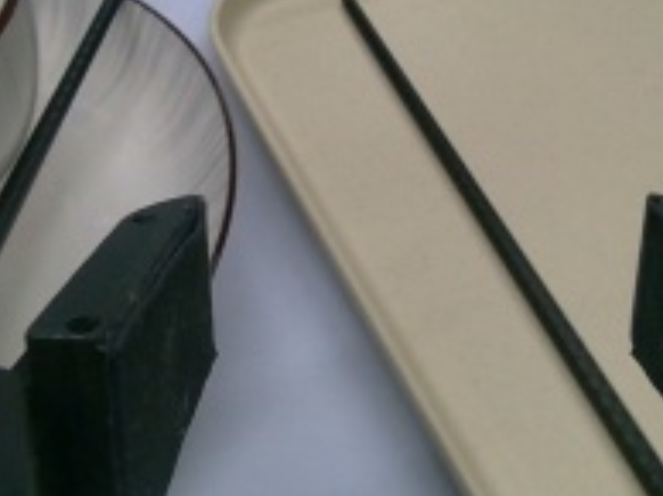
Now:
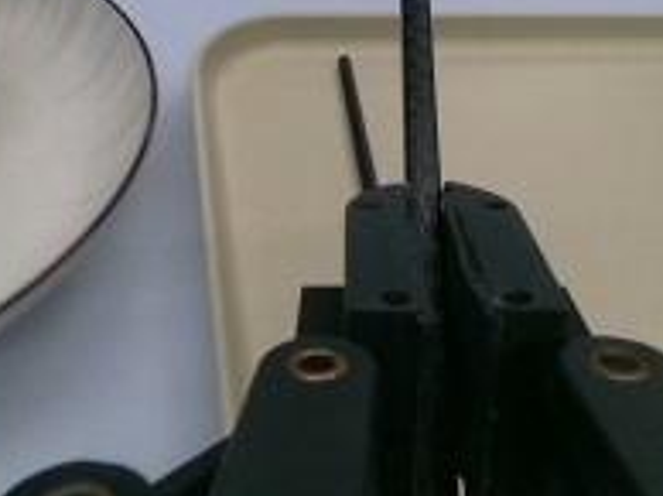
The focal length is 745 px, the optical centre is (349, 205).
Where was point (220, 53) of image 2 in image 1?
[230, 15]
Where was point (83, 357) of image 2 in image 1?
[232, 353]
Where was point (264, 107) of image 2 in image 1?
[292, 63]
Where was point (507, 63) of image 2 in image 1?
out of view
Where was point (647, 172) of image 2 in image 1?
[658, 45]
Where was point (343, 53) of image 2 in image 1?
out of view
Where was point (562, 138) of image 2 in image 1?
[573, 30]
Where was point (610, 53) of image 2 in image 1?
out of view
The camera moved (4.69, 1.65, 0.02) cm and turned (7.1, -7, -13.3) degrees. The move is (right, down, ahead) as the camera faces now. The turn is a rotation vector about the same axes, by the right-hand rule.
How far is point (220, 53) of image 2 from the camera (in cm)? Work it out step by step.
Same point in image 1: (230, 15)
Lens distortion: small
Corrected for the turn = (230, 15) rotated by (-7.1, 7, 13.3) degrees = (358, 100)
Disparity in x = 358 - 220 = 138 px
Pixels from centre = 358 - 349 = 9 px
Depth = (focal length * move right - pixels from centre * move ahead) / disparity = (745 * 4.69 - 9 * 0.02) / 138 = (3494.05 - 0.18) / 138 = 3493.87 / 138 = 25.3 cm
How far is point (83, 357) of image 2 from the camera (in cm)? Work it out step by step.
Same point in image 1: (232, 353)
Lens distortion: small
Corrected for the turn = (232, 353) rotated by (-7.1, 7, 13.3) degrees = (279, 427)
Disparity in x = 279 - 83 = 196 px
Pixels from centre = 279 - 349 = -70 px
Depth = (focal length * move right - pixels from centre * move ahead) / disparity = (745 * 4.69 - (-70) * 0.02) / 196 = (3494.05 - (-1.4)) / 196 = 3495.45 / 196 = 17.8 cm
